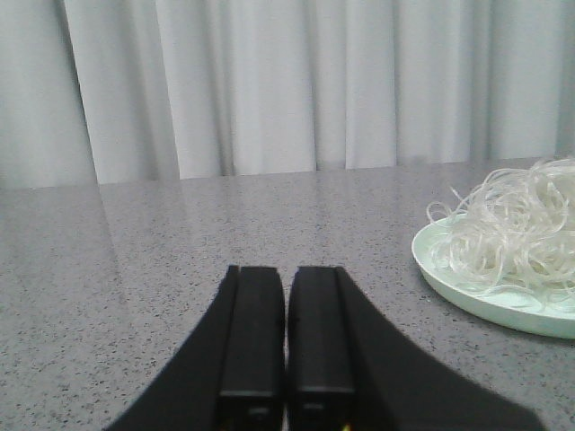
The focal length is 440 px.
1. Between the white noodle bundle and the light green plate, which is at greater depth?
The white noodle bundle.
